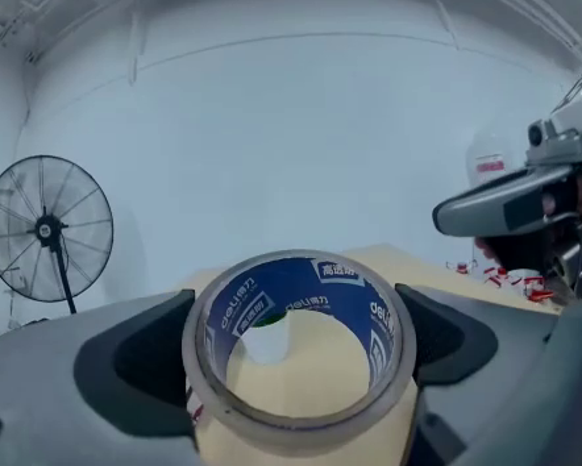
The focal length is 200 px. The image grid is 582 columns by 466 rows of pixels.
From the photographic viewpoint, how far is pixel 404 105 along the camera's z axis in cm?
100.0

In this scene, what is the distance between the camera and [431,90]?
38.46 inches

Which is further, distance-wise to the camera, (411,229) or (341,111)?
(411,229)

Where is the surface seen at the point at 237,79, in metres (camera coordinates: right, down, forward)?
(-0.332, -0.922, 0.957)

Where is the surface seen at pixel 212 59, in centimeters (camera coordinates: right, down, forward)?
(-51.8, -109.5, 92.4)

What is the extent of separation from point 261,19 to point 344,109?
2.996ft

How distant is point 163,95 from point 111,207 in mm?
842

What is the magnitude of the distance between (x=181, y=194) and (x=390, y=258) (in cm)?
115.0

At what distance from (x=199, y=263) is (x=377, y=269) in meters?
0.962

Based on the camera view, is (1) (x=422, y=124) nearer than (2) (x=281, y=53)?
No

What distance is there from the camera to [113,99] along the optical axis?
3.080ft

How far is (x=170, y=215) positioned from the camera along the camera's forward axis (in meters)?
1.094

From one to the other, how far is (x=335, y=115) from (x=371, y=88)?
32.6cm

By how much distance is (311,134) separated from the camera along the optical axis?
102.8 centimetres

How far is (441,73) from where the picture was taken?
0.948 metres

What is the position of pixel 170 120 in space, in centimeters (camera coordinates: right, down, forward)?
(-76.4, -67.5, 99.2)

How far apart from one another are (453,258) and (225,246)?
4.808ft

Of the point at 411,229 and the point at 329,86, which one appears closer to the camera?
the point at 329,86

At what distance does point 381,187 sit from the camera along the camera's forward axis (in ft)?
3.546

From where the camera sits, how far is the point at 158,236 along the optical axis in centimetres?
111.5

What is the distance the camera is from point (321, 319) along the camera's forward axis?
489mm
